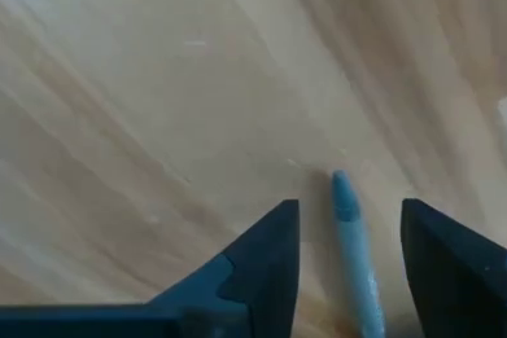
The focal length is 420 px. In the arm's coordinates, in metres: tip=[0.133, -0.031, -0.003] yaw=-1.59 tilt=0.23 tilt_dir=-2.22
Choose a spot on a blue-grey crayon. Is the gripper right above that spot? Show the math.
Blue-grey crayon: at (350, 240)
Where the gripper would land: (345, 187)
Error right in the picture ≈ 0.002 m
Error up in the picture ≈ -0.020 m
Picture right, in the arm's axes = (cos(yaw), sin(yaw)) = (cos(-1.59), sin(-1.59)) = (-0.019, -1.000)
Picture up, in the arm's axes = (-sin(yaw), cos(yaw)) = (1.000, -0.019)
Move = error right × picture right + error up × picture up = 0.002 × (-0.019, -1.000) + (-0.020) × (1.000, -0.019) = (-0.020, -0.002) m
Goal = tip + move = (0.133, -0.031) + (-0.020, -0.002) = (0.113, -0.033) m
Distance to move = √((-0.020)² + (-0.002)²) = 0.02010 m
Lined up (within 0.02 m)? 0.02010 ≥ 0.02, so no
